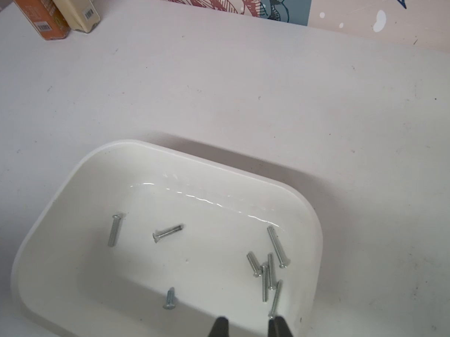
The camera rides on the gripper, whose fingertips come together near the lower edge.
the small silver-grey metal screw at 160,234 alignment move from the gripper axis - left 9.7 centimetres, down 8.1 centimetres
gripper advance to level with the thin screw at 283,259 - 14.3 centimetres
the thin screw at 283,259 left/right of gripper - right
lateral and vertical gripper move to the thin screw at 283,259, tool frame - right 3.9 centimetres, down 9.4 centimetres
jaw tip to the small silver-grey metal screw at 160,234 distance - 20.8 centimetres
